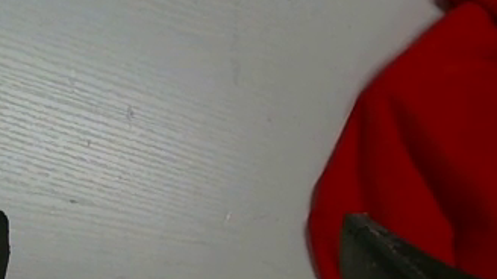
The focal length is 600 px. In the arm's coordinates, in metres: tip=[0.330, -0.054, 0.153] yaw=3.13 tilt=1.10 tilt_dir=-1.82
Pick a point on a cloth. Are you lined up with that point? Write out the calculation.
Cloth: pixel (473, 152)
Spot straight below the gripper: (54, 240)
Error right in the picture ~ 0.213 m
Error up in the picture ~ 0.049 m
Picture right, in the arm's axes = (cos(yaw), sin(yaw)) = (cos(3.13), sin(3.13)) = (-1.000, 0.012)
Picture up, in the arm's axes = (-sin(yaw), cos(yaw)) = (-0.012, -1.000)
Move = error right * picture right + error up * picture up = 0.213 * (-1.000, 0.012) + 0.049 * (-0.012, -1.000) = (-0.214, -0.046) m
Target = tip + move = (0.330, -0.054) + (-0.214, -0.046) = (0.116, -0.100) m
Distance to move = sqrt((-0.214)**2 + (-0.046)**2) = 0.219 m
Lined up (within 0.02 m)? 0.219 >= 0.02, so no
